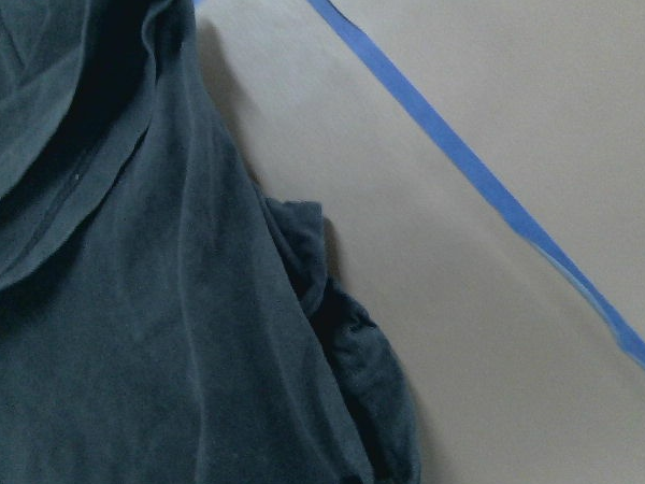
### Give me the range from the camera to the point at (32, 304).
Its depth is about 23.0 centimetres.

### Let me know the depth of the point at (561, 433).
About 21.0 centimetres from the camera.

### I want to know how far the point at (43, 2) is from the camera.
I'd estimate 24.4 centimetres.

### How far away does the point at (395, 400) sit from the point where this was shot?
20.2 centimetres, roughly.

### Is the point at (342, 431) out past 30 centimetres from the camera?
no

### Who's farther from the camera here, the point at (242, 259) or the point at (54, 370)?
The point at (54, 370), it's more distant.

